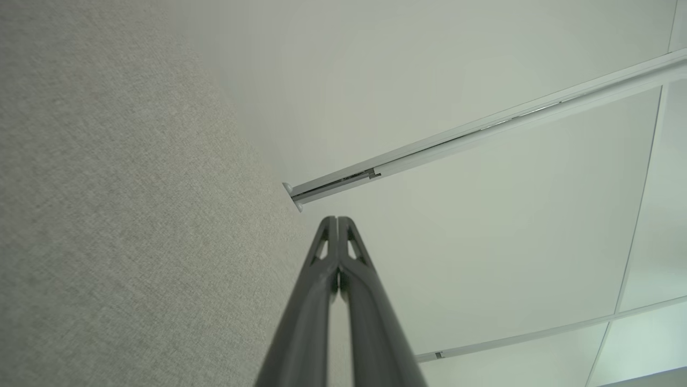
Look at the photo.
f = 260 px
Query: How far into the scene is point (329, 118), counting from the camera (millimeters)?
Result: roughly 698 mm
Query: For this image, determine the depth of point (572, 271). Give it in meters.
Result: roughly 0.993 m
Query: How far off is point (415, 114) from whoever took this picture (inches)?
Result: roughly 27.3 in
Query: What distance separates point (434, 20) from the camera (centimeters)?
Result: roughly 58.2 cm
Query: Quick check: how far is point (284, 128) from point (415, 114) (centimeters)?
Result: roughly 35.3 cm
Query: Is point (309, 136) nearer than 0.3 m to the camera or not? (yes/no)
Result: no
